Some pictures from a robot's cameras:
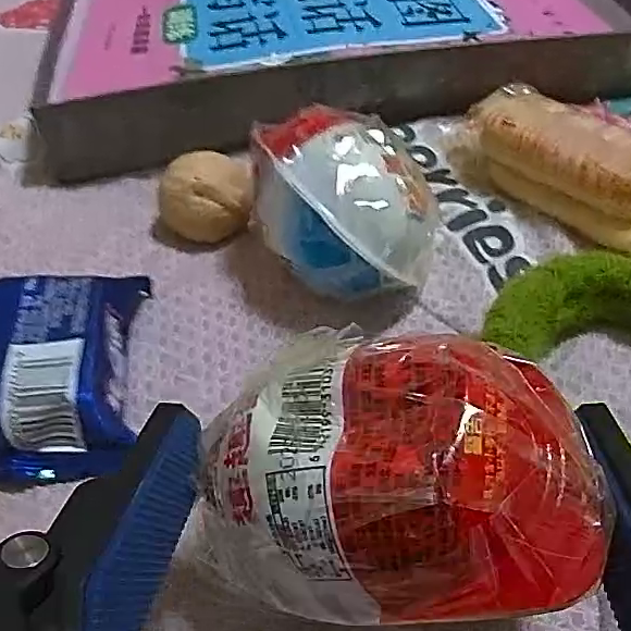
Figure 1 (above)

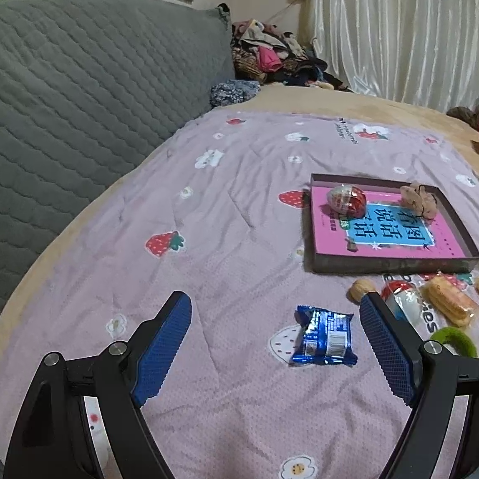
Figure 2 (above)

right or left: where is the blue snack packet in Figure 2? right
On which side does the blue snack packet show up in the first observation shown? left
